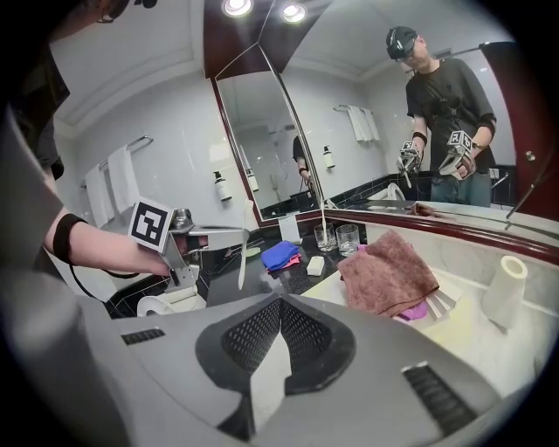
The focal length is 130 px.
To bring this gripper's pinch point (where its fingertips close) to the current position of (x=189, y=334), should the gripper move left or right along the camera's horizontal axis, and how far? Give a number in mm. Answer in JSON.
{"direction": "left", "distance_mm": 33}

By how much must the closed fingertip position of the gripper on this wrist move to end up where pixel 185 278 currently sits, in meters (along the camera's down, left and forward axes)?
(0.035, 0.154, 0.079)

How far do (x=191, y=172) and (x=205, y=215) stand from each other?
0.834 ft

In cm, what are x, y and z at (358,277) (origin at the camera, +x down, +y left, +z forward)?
(10.1, -15.5, 23.1)

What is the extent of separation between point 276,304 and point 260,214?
707 mm

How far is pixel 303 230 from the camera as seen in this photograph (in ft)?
2.267

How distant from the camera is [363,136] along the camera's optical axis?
3.219ft

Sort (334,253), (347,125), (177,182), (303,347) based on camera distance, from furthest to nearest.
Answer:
(347,125)
(177,182)
(334,253)
(303,347)

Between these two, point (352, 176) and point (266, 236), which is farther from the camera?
point (352, 176)

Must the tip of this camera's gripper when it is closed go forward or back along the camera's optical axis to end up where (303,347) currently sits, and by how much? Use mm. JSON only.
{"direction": "back", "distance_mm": 40}

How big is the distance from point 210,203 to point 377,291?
2.590 ft

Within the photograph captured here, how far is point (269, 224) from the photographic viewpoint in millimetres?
765

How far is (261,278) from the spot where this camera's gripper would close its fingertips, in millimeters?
404

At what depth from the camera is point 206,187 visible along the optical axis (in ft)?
2.161

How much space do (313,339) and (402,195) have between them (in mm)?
1618

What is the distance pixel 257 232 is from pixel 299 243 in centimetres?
29.3

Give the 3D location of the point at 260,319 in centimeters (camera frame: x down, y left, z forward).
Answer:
(5.8, 1.2, 7.1)

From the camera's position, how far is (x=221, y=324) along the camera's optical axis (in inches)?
2.06

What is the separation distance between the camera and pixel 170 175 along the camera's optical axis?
0.572 meters

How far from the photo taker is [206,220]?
0.687m

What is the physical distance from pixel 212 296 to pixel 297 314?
505mm

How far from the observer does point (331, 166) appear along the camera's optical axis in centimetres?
87.8

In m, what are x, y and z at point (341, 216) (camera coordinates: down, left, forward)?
(-0.039, -0.242, 0.491)

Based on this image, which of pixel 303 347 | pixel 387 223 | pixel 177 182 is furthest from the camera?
pixel 177 182

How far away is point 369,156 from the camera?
1.117 m

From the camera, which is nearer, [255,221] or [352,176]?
[255,221]

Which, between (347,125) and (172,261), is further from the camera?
(347,125)
